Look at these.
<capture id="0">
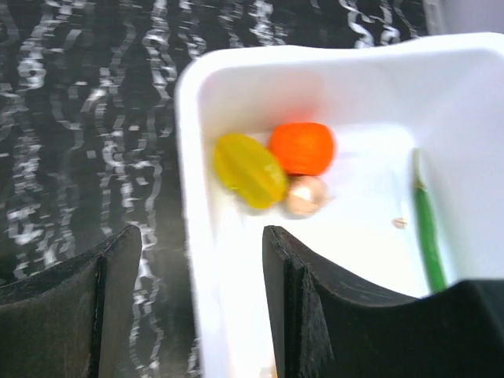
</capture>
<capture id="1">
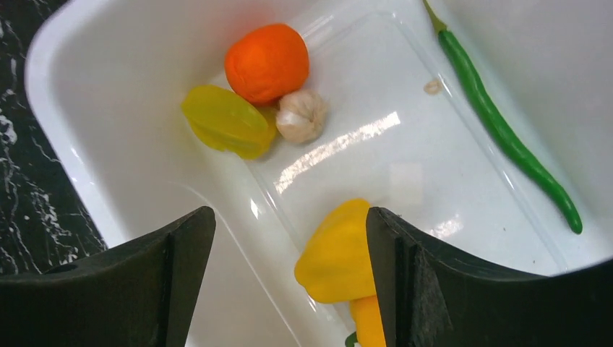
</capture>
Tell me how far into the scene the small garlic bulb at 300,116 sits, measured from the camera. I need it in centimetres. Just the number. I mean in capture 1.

26.7

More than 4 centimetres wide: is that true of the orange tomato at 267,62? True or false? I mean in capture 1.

true

